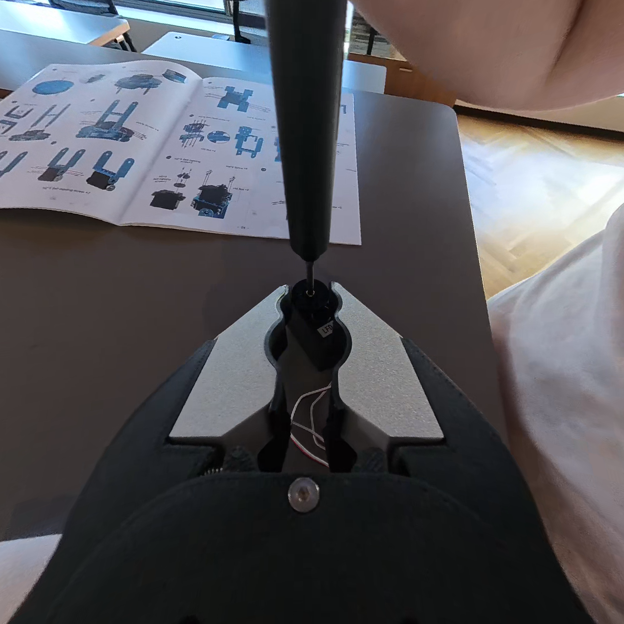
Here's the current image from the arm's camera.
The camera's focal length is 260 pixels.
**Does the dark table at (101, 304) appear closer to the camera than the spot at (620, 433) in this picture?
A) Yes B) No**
B) No

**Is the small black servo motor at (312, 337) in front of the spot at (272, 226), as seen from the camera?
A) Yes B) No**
A) Yes

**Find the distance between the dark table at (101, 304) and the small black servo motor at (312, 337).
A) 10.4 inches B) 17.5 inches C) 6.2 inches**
C) 6.2 inches

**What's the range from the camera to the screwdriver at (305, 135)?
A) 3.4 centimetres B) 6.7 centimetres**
B) 6.7 centimetres

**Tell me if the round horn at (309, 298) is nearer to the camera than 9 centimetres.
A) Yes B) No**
B) No

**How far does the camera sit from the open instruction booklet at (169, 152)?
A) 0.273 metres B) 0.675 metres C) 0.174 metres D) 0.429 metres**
A) 0.273 metres

